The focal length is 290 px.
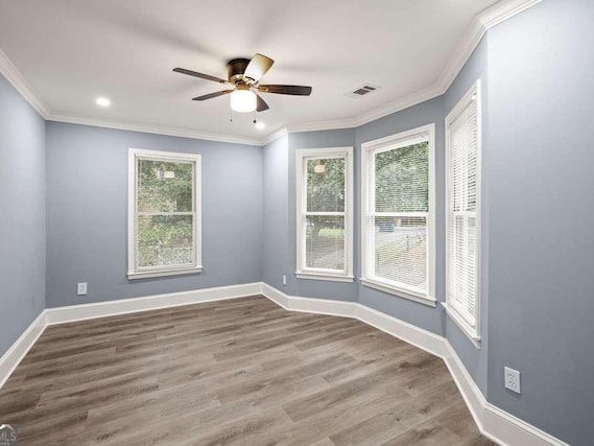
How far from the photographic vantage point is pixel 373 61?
8.19ft

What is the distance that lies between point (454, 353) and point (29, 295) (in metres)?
4.26

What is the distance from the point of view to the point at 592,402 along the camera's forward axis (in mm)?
1534

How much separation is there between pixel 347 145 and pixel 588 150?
8.91ft

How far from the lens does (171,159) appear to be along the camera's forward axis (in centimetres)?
438

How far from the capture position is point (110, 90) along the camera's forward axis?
9.69 feet

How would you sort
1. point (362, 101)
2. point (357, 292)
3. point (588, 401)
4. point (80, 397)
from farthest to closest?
1. point (357, 292)
2. point (362, 101)
3. point (80, 397)
4. point (588, 401)

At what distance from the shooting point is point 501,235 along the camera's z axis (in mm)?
1858

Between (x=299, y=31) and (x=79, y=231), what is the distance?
12.0 ft

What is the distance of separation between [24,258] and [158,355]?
167cm

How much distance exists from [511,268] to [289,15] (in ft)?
6.84

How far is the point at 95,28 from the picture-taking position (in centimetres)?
196

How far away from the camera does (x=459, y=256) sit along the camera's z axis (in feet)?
8.74

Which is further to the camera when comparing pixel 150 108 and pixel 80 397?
pixel 150 108

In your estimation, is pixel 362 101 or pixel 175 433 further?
pixel 362 101

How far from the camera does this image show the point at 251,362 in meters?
2.78

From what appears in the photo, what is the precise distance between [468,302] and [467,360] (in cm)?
44

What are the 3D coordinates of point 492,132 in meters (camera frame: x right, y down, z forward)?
(1.22, -0.57, 1.90)

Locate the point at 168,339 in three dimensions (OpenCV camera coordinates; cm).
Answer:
(-145, 131, 325)

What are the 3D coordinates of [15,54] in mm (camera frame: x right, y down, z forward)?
(-2262, -1346, 2263)

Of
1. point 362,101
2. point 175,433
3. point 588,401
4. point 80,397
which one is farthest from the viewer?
point 362,101

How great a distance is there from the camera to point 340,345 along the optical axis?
3183 millimetres

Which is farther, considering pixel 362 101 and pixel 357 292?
pixel 357 292
